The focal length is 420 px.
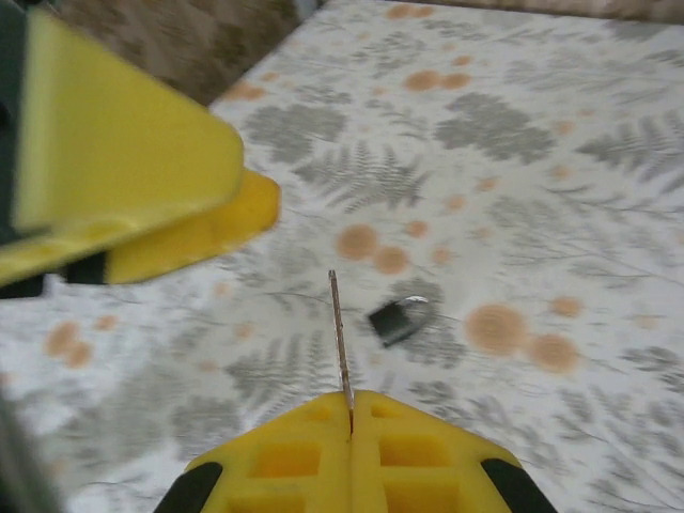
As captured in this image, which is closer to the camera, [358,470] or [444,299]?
[358,470]

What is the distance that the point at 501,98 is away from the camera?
1.456 feet

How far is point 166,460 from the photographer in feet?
1.08

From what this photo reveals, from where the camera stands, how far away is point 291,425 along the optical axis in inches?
2.98

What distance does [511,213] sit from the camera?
0.36m

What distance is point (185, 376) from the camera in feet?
1.20

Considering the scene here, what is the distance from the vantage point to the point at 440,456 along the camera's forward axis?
0.07 metres

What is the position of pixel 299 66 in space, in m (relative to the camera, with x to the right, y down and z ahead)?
(-0.066, -0.275, 0.604)

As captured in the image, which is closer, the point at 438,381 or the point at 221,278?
the point at 438,381

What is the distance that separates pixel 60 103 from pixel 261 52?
0.75m

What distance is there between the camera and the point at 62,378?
407 millimetres

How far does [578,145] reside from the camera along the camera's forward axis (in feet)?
1.25

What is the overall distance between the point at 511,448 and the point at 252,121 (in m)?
0.48

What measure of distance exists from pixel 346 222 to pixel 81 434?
0.30 meters

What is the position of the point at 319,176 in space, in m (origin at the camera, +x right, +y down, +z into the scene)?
(-0.029, -0.087, 0.460)

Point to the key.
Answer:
(340, 326)

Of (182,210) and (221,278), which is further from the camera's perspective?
(221,278)

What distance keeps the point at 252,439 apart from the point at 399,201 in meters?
0.35
